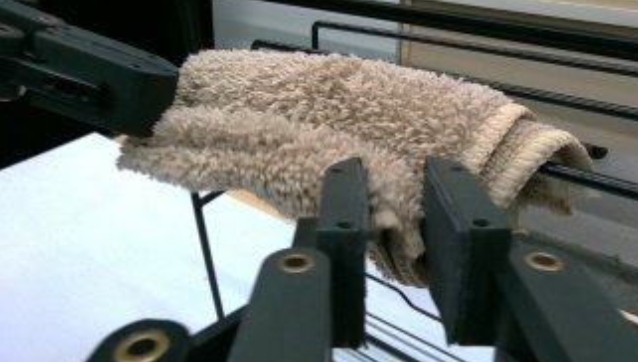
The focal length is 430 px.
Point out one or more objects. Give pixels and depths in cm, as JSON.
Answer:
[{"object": "towel", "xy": [332, 116], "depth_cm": 13.5}]

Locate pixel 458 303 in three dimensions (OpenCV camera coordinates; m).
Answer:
(0.025, 0.021, 0.075)

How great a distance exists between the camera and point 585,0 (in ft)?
3.387

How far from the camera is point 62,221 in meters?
0.532

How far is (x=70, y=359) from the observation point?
37.8cm

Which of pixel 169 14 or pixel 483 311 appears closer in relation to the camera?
pixel 483 311

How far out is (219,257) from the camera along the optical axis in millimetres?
470

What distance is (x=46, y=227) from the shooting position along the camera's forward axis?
0.524 m

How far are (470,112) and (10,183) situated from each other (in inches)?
26.04

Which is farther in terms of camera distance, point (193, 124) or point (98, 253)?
point (98, 253)

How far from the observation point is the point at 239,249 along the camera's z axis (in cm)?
47.9

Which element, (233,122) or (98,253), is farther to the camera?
(98,253)

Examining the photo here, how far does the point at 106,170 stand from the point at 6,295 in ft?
0.738

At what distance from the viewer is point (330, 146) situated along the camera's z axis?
0.128 meters

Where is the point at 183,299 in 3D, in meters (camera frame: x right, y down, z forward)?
(-0.127, 0.112, 0.425)

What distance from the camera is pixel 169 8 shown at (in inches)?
59.88

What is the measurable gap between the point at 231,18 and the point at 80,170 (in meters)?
1.315

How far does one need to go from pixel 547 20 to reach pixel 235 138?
123.0 centimetres
